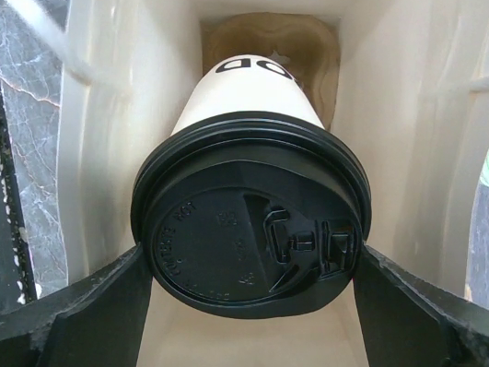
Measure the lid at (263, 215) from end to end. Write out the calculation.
True span ~ 8.3 cm
Endpoints: (132, 215), (368, 215)
Span in pixels = 368 - 132 = 236 px
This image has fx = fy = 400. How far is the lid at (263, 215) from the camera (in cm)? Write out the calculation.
Depth = focal length * true span / span in pixels = 400 * 8.3 / 236 = 14.1 cm
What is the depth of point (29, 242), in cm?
31.4
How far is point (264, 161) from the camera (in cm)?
12.2
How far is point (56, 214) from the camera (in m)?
0.321
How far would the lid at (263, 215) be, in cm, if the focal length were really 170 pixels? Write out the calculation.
Depth = focal length * true span / span in pixels = 170 * 8.3 / 236 = 6.0 cm
